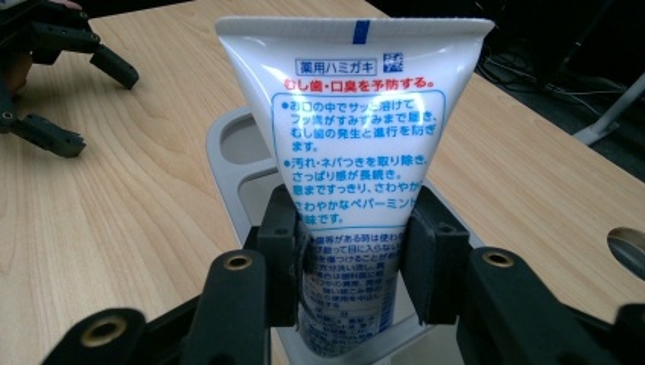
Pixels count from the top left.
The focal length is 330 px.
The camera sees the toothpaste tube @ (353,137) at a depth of 3 inches.
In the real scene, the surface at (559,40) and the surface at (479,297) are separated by 76 inches, point to point.
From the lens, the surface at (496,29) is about 64 inches away.
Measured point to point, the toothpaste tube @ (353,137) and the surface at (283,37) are 1 inch apart.
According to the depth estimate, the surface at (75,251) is 9 inches from the camera.
